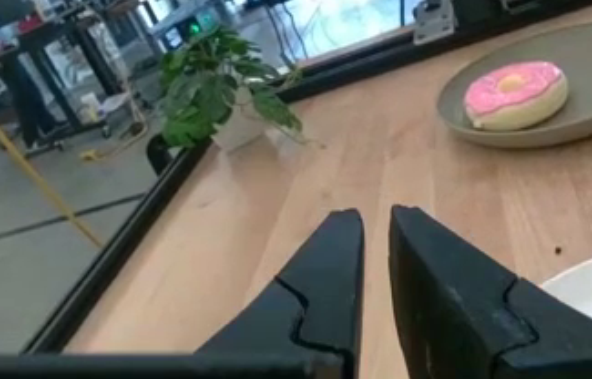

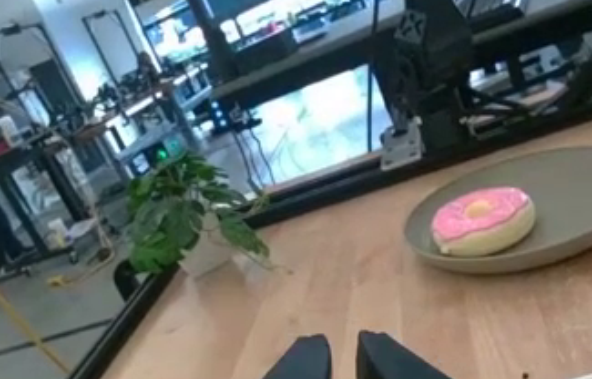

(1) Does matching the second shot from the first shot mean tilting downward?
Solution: No
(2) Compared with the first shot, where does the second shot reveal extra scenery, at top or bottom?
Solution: Top
